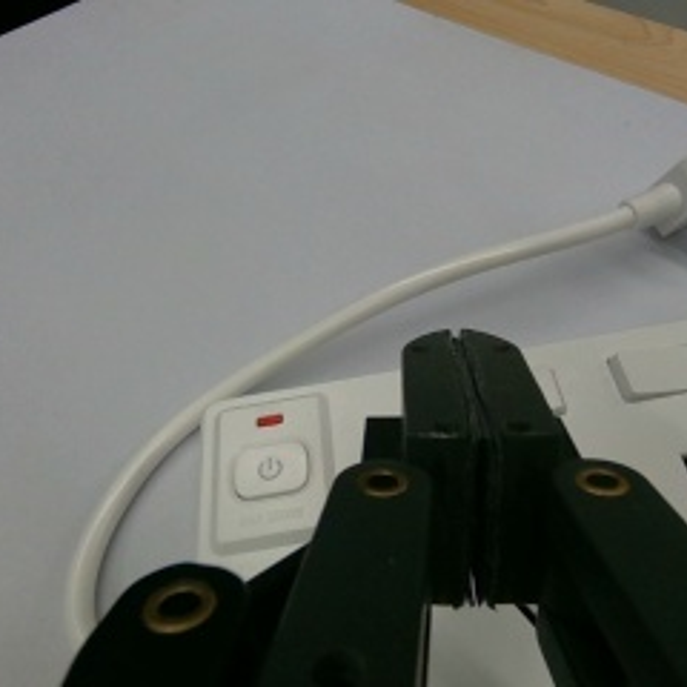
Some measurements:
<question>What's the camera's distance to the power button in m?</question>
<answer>0.148 m from the camera.</answer>
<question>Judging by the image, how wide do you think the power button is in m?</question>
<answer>It's about 0.011 m across.</answer>
